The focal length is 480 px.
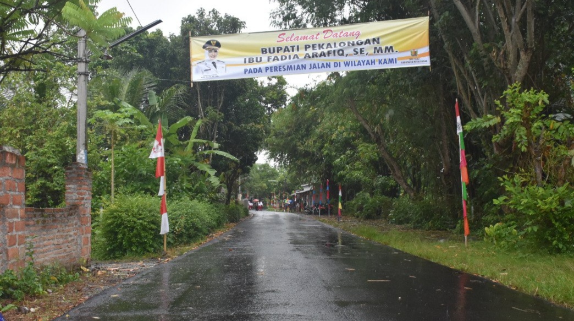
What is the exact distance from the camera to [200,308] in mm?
5852

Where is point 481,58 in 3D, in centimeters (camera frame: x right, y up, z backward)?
(502, 263, -1225)

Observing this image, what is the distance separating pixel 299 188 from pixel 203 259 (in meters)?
53.0

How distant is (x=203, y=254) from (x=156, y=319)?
6271 millimetres

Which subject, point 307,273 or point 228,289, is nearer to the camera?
point 228,289

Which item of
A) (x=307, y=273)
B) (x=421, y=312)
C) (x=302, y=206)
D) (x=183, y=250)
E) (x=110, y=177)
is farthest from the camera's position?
(x=302, y=206)

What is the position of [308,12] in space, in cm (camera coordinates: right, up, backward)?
(71, 482, -1549)

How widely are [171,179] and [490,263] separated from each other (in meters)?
12.6

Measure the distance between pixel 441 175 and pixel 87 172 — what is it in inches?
575

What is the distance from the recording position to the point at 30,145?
670 inches

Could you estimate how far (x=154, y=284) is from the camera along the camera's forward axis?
24.8ft

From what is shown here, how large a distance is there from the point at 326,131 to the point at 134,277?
976 inches

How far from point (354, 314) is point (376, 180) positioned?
25619mm

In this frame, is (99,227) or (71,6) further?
(99,227)

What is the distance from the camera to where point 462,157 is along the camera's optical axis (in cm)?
1171

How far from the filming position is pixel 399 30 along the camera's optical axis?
1127cm

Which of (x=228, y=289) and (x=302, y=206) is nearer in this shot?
(x=228, y=289)

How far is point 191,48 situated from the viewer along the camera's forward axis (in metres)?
11.7

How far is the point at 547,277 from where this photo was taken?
7332mm

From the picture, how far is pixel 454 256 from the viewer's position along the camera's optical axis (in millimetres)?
10312

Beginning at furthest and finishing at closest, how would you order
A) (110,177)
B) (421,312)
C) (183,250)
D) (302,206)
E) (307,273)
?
(302,206)
(110,177)
(183,250)
(307,273)
(421,312)

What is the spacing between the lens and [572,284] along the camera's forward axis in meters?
6.50

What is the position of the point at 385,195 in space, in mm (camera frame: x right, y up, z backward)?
(6898, -2473, -33438)
